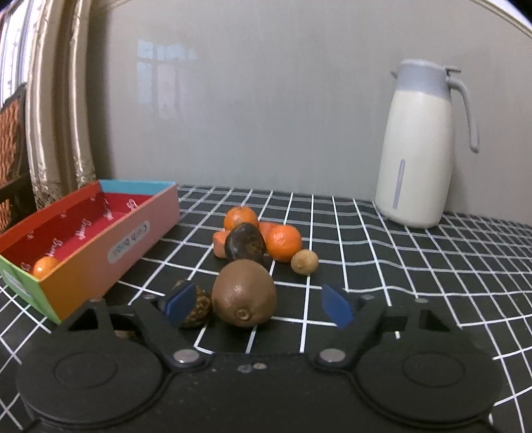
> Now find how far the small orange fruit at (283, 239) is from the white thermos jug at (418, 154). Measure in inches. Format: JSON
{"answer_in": 9.4}
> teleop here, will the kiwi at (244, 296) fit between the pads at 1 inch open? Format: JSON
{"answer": false}
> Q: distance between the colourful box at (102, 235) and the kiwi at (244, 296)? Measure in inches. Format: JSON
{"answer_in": 5.6}
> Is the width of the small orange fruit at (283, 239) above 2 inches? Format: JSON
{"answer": false}
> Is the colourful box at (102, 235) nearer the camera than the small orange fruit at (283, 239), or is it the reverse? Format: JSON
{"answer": "colourful box"}
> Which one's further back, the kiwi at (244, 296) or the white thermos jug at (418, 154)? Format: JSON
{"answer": "white thermos jug"}
